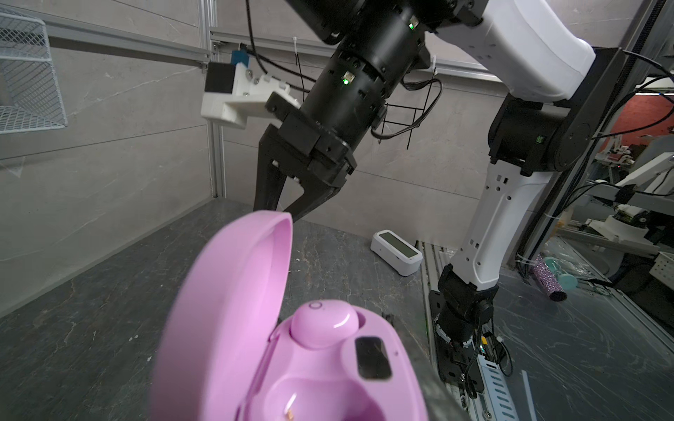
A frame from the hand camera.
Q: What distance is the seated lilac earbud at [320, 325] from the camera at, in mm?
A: 68 mm
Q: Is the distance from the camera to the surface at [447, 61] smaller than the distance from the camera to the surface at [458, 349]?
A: No
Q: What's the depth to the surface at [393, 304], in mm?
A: 529 mm
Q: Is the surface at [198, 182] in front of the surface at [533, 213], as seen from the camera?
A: No
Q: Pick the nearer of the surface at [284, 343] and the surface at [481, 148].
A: The surface at [284, 343]
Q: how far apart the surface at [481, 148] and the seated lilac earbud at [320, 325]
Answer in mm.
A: 713 mm
